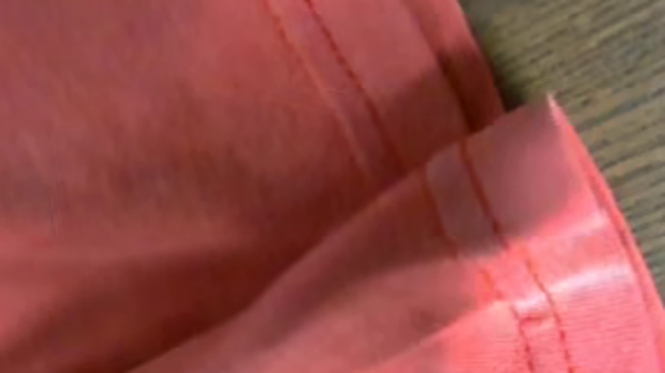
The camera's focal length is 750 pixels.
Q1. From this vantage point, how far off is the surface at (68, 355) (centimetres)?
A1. Approximately 15.6 centimetres.

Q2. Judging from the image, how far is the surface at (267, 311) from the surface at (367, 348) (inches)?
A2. I get 0.7 inches.

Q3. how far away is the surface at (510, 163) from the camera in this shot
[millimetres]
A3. Somewhere near 106 millimetres.

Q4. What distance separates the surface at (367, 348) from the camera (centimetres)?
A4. Maybe 12.1 centimetres.

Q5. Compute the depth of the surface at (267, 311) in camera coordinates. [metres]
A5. It's about 0.128 metres away.

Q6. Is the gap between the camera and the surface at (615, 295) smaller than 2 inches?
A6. nope

